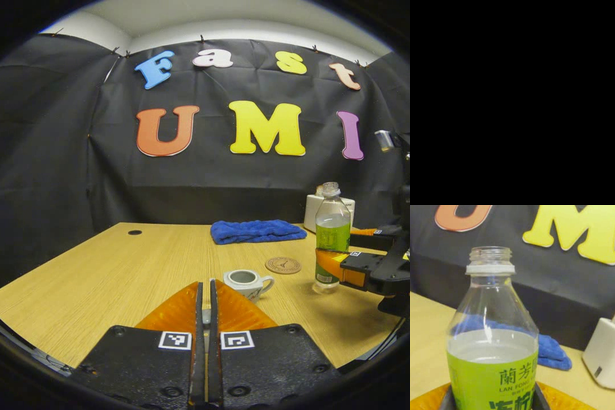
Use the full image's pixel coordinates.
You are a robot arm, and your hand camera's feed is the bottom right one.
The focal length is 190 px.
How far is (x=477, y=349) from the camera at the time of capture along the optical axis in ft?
0.333

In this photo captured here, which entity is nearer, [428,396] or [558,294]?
[428,396]

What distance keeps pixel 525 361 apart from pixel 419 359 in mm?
312

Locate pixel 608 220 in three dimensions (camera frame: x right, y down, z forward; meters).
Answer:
(0.380, -0.374, 0.575)

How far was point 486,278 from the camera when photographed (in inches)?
4.43

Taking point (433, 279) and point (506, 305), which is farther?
point (433, 279)

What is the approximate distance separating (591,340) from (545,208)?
1.903 ft

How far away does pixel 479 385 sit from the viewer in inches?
3.99

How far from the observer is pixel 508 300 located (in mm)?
115

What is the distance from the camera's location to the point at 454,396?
0.387 ft

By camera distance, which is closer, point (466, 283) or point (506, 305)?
point (506, 305)

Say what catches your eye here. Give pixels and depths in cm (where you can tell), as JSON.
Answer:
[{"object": "folded blue cloth", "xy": [554, 351], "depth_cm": 49.5}, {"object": "uncapped water bottle", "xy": [493, 363]}]

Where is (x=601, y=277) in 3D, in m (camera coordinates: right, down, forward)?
(0.313, -0.117, 0.594)

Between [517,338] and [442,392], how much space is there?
0.243 feet

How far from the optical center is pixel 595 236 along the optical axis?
59.4cm

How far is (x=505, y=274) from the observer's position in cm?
11.4

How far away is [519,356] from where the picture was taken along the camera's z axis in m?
0.106

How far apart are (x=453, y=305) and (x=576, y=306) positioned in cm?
49.4
